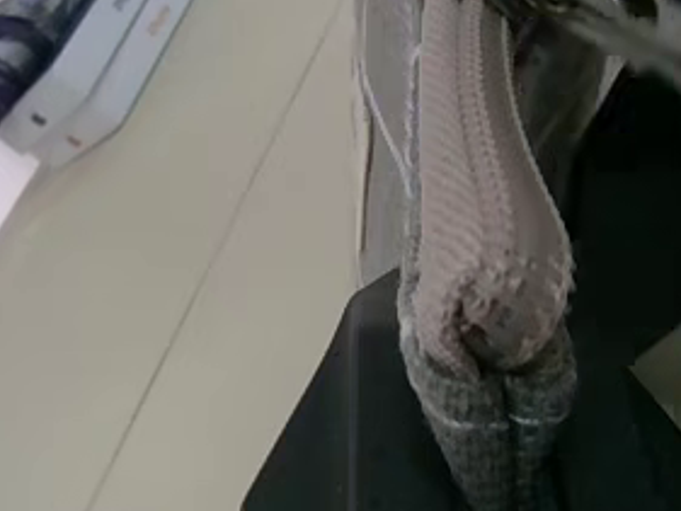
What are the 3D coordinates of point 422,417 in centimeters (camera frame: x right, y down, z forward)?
(0.6, 1.1, 6.6)

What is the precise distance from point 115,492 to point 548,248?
0.913ft

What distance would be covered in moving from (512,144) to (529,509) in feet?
0.086

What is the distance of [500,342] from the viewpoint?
6.3cm

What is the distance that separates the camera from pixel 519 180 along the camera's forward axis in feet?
0.223

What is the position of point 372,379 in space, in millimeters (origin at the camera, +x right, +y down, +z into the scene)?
(2, 9, 69)

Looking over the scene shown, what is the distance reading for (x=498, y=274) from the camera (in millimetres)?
62

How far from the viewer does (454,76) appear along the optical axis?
0.078 meters

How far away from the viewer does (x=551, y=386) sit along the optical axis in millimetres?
64

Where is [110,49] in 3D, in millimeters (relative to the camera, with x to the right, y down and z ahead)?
(-142, -128, 588)

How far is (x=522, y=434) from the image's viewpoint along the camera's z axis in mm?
63

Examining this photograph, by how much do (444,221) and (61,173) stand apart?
0.603m

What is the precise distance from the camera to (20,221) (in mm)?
647

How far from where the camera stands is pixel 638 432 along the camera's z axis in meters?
0.065

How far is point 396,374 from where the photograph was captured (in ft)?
0.226
